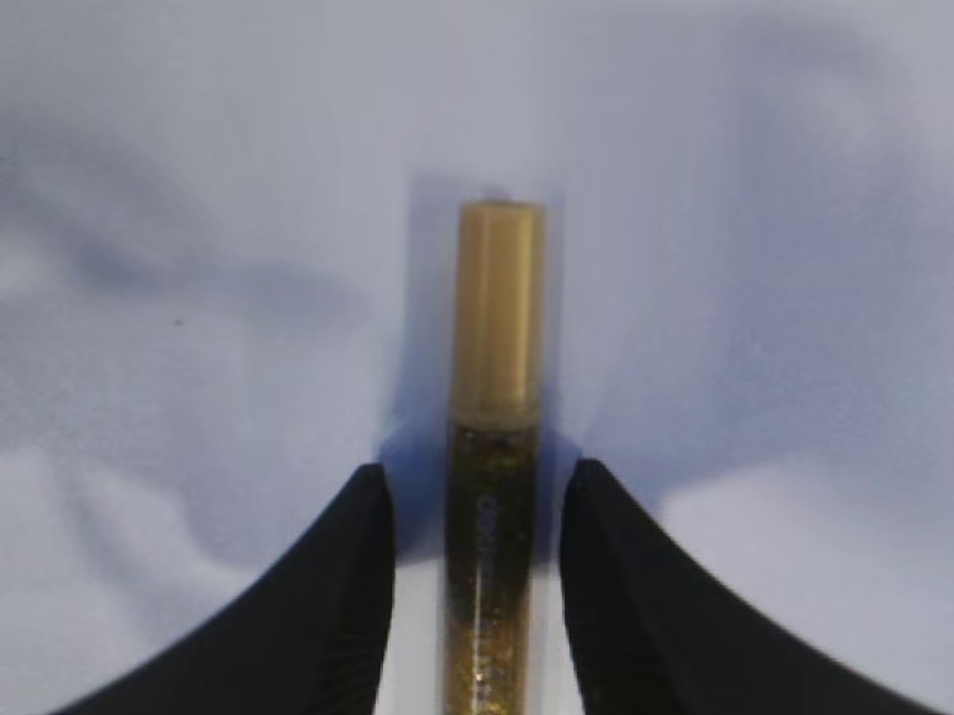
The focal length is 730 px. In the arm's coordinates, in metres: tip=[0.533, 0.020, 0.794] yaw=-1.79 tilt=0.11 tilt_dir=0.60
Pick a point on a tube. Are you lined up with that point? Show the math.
Tube: at (492, 449)
Where the gripper would land: (473, 482)
Error right in the picture: about 0.002 m
Error up in the picture: about 0.012 m
Picture right, in the arm's axes = (cos(yaw), sin(yaw)) = (cos(-1.79), sin(-1.79)) = (-0.217, -0.976)
Picture up, in the arm's axes = (-sin(yaw), cos(yaw)) = (0.976, -0.217)
Move = error right * picture right + error up * picture up = 0.002 * (-0.217, -0.976) + 0.012 * (0.976, -0.217) = (0.011, -0.005) m
Goal = tip + move = (0.533, 0.020) + (0.011, -0.005) = (0.544, 0.015) m
Distance to move = sqrt(0.011^2 + (-0.005)^2) = 0.012 m
Lined up (within 0.02 m)? 0.012 < 0.02, so yes
